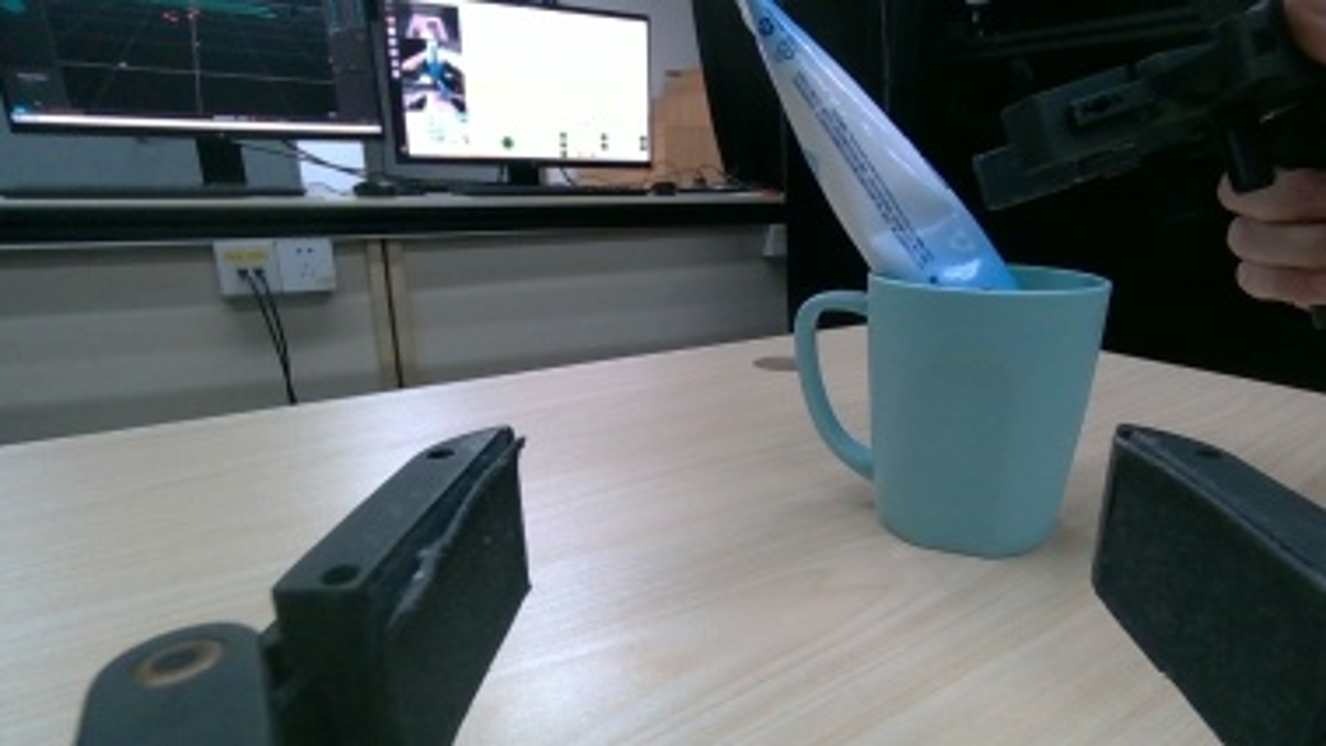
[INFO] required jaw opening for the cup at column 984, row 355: 10.6 cm
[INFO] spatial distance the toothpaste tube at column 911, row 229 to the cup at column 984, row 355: 6.5 cm
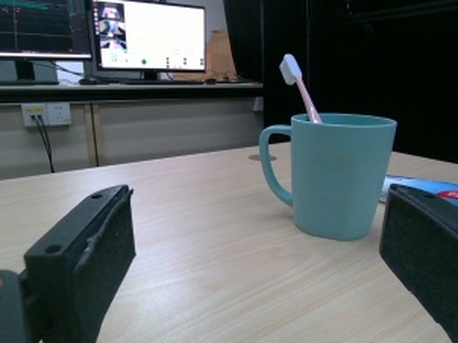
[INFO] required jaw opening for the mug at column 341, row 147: 10.8 cm
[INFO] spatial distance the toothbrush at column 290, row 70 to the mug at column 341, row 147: 11.6 cm
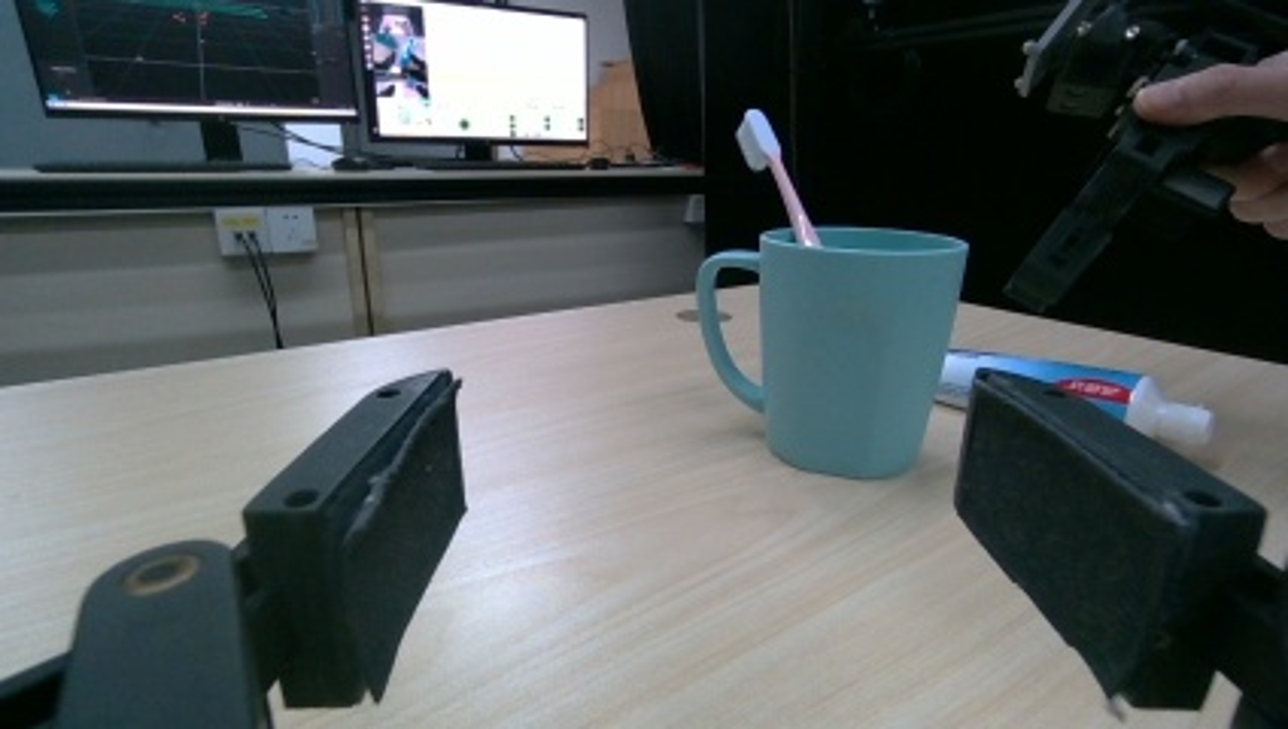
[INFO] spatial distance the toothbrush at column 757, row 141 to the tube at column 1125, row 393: 21.1 cm
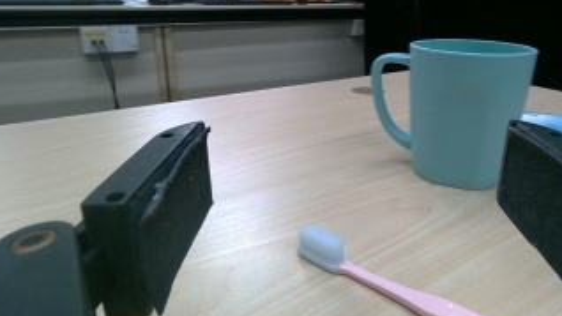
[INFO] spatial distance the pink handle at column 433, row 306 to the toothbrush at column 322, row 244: 5.9 cm
